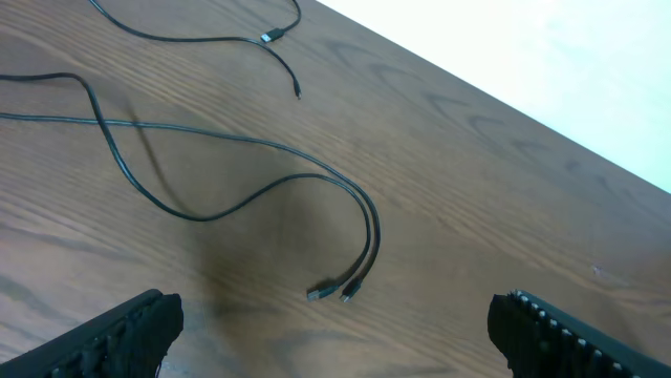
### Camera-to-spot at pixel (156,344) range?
About 3.5 inches.

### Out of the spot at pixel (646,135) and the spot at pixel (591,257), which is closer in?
The spot at pixel (591,257) is closer.

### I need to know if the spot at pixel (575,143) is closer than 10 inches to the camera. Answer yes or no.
No

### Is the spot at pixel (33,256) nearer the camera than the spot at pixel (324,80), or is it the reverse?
The nearer one is the spot at pixel (33,256).

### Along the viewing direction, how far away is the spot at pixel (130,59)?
The depth is 16.6 inches.

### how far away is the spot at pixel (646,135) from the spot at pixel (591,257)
Approximately 12.4 inches.

